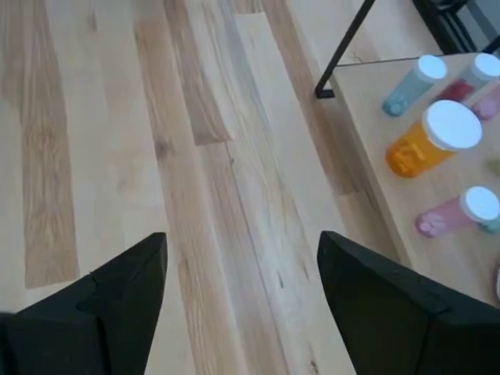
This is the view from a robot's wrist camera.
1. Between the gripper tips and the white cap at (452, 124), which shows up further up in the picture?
the white cap at (452, 124)
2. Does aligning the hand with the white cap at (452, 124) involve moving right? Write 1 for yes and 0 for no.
1
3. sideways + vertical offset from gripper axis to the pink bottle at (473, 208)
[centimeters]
right 18.1 centimeters, down 4.4 centimeters
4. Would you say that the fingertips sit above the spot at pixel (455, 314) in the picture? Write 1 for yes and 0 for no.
1
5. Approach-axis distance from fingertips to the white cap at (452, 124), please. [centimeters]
about 17.3 centimeters
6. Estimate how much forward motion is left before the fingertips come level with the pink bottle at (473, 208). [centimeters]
about 12.9 centimeters
